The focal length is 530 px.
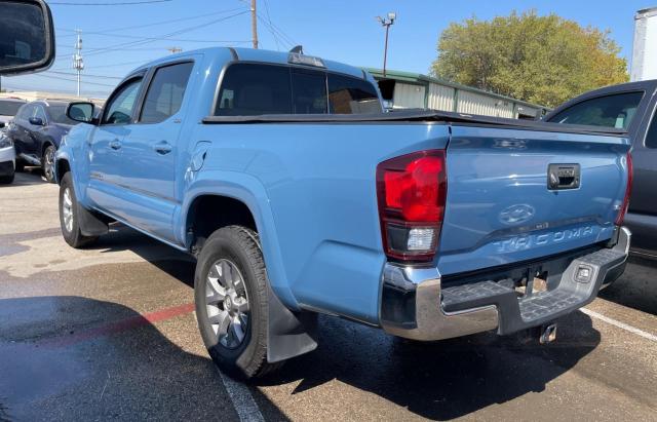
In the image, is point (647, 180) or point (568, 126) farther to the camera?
point (647, 180)

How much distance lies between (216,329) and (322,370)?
74 cm

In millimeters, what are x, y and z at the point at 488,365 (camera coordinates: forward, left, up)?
(3639, -1088, -1050)

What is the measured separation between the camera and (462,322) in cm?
234

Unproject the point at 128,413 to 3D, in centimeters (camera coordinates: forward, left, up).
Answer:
(287, 107, -109)

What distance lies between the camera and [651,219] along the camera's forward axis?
437 centimetres

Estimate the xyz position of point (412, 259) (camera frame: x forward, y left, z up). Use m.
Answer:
(2.24, -0.35, -0.20)

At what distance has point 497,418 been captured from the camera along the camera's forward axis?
9.70ft

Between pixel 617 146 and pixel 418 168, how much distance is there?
170 cm

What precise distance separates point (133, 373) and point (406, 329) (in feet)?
6.34

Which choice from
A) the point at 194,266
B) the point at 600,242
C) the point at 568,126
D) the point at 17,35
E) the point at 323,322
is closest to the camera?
the point at 17,35

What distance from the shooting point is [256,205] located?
2857 millimetres

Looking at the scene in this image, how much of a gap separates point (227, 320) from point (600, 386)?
2406 millimetres

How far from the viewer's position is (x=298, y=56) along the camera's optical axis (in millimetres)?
4312

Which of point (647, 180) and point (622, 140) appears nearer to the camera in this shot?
point (622, 140)

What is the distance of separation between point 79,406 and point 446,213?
2.25m

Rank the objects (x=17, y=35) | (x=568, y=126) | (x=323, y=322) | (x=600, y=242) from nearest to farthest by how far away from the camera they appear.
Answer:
(x=17, y=35) → (x=568, y=126) → (x=600, y=242) → (x=323, y=322)

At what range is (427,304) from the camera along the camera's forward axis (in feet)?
7.30

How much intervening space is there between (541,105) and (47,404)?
46.1m

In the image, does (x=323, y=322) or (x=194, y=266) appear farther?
(x=194, y=266)

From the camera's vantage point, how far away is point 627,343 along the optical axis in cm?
414

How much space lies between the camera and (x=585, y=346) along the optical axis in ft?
13.3

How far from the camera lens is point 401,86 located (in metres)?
25.1
